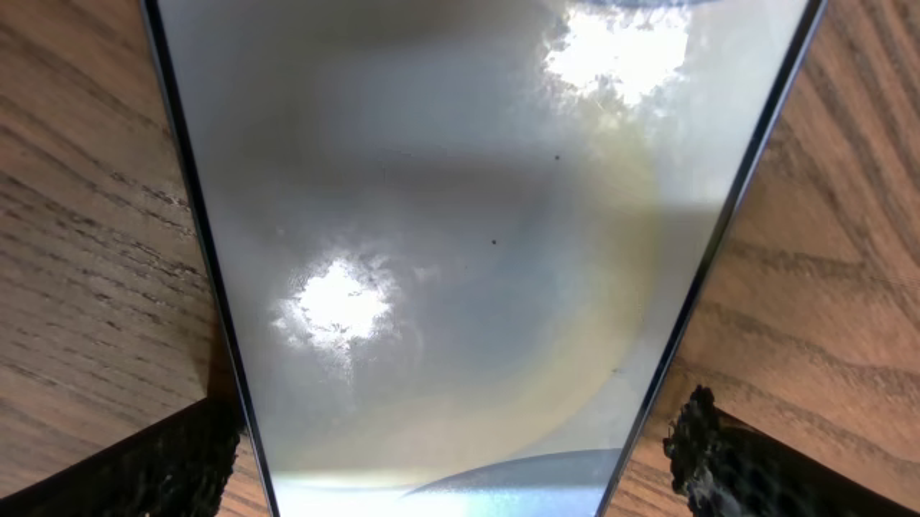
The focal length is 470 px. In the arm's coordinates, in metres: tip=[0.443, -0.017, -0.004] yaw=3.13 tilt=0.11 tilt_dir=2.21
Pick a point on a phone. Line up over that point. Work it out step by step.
Phone: pixel (467, 160)
Where the gripper would land: (455, 408)
Error right in the picture ~ 0.001 m
Error up in the picture ~ 0.055 m
Picture right, in the arm's axes = (cos(yaw), sin(yaw)) = (cos(3.13), sin(3.13)) = (-1.000, 0.012)
Picture up, in the arm's axes = (-sin(yaw), cos(yaw)) = (-0.012, -1.000)
Move = error right * picture right + error up * picture up = 0.001 * (-1.000, 0.012) + 0.055 * (-0.012, -1.000) = (-0.002, -0.055) m
Target = tip + move = (0.443, -0.017) + (-0.002, -0.055) = (0.441, -0.072) m
Distance to move = sqrt((-0.002)**2 + (-0.055)**2) = 0.055 m
Lined up before the move (within 0.02 m)? 0.055 >= 0.02, so no
